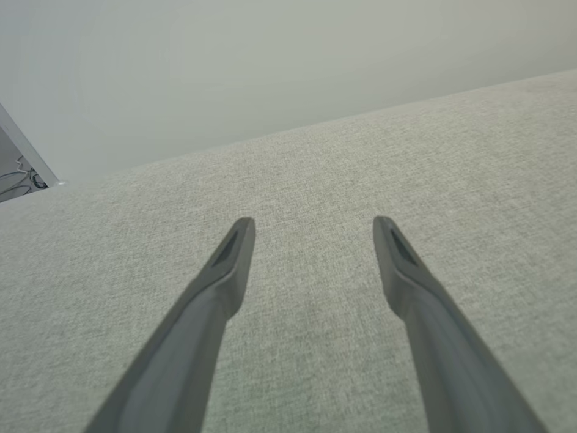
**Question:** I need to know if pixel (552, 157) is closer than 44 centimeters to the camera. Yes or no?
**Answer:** Yes.

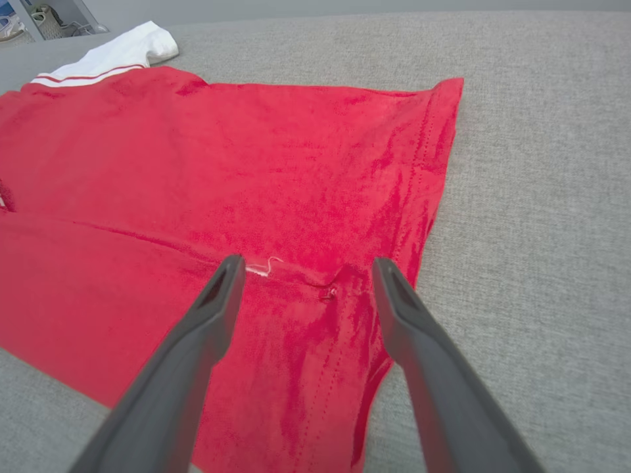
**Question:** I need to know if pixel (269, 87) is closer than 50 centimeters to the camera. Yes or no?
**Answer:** Yes.

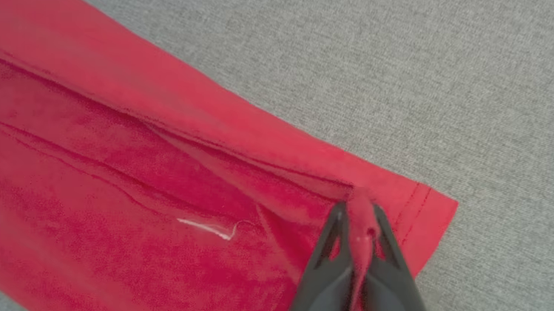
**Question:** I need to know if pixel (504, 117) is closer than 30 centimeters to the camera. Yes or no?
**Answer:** Yes.

